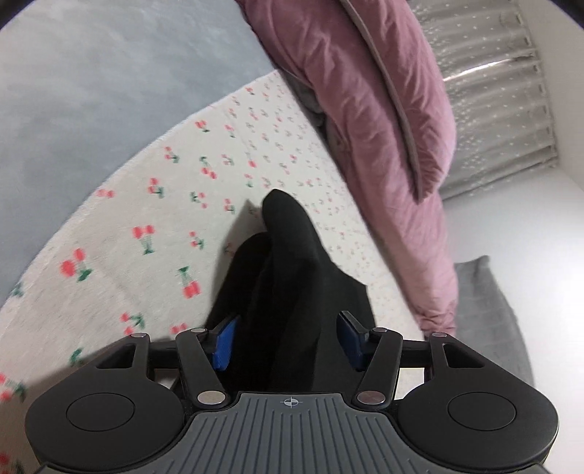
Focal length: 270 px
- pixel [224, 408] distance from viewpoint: 6 centimetres
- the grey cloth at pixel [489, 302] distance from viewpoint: 156 centimetres
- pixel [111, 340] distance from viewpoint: 9 centimetres
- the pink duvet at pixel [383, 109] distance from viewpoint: 49 centimetres
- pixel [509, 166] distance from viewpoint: 203 centimetres
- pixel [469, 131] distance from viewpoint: 196 centimetres
